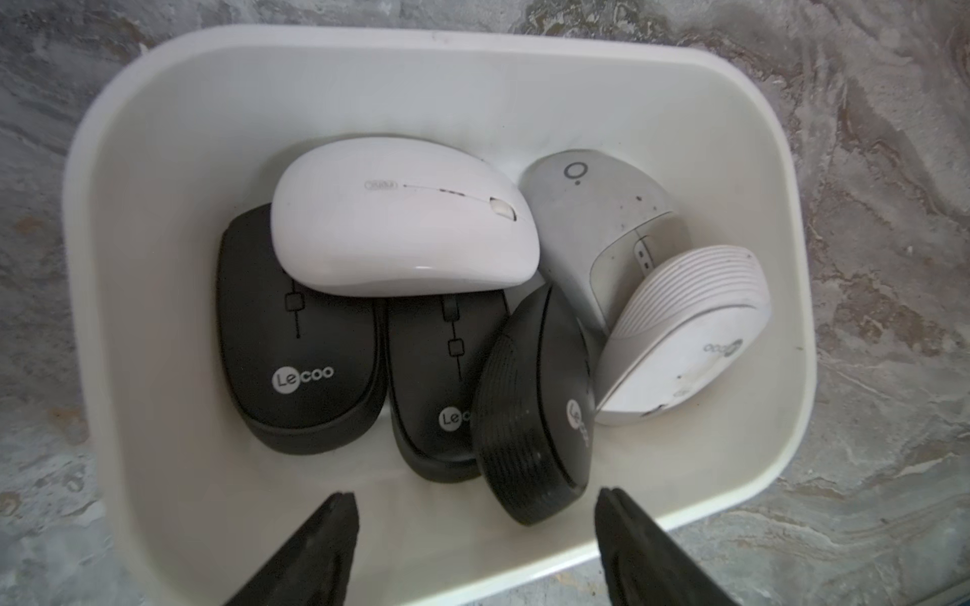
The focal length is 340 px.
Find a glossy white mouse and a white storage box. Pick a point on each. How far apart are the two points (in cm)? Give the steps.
Glossy white mouse: at (404, 220), depth ~ 12.2 cm
White storage box: at (421, 90), depth ~ 11.6 cm
Offset across the image ~ 4.1 cm
Depth offset = 12.2 - 11.6 = 0.6 cm
Distance = sqrt(offset across the image**2 + depth offset**2) = sqrt(4.1**2 + 0.6**2) = 4.1 cm
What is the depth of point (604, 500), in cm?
8.8
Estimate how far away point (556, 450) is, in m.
0.111
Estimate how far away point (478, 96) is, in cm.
12.3
